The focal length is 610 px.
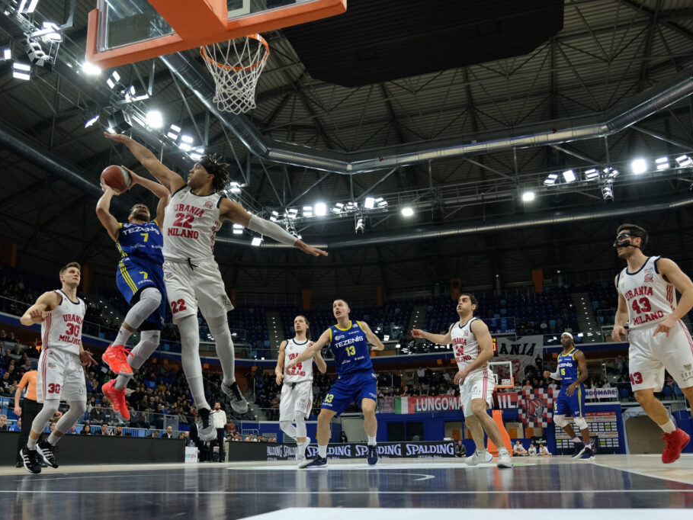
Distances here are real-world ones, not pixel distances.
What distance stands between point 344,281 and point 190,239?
3307cm

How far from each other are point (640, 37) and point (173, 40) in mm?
18075

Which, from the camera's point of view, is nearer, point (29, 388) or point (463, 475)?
point (463, 475)

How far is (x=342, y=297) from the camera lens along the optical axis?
3785 centimetres

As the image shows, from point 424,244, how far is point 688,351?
29.4 meters

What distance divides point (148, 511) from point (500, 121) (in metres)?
23.5

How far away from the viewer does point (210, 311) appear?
489cm

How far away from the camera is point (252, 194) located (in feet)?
97.2

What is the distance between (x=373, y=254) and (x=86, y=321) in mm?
16608

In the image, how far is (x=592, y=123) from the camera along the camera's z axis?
19084 millimetres

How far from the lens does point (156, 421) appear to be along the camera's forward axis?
57.0ft

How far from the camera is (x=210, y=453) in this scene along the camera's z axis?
16.4 metres

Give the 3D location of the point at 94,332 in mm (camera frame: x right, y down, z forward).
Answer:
(-10607, 3030, 25727)

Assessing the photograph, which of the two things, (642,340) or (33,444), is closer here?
(642,340)

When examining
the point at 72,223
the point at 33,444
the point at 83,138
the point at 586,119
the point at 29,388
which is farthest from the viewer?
the point at 72,223

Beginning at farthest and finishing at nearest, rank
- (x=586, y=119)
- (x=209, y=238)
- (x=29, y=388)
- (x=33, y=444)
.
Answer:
(x=586, y=119) > (x=29, y=388) > (x=33, y=444) > (x=209, y=238)

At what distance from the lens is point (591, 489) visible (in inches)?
128

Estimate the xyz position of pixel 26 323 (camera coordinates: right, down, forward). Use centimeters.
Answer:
(-311, 62, 594)

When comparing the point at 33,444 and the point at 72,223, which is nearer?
the point at 33,444

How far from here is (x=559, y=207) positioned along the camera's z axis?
26055mm

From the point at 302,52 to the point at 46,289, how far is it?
63.4 ft

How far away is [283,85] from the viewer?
20.9m

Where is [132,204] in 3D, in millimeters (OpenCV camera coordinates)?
(-8268, -2134, 23611)
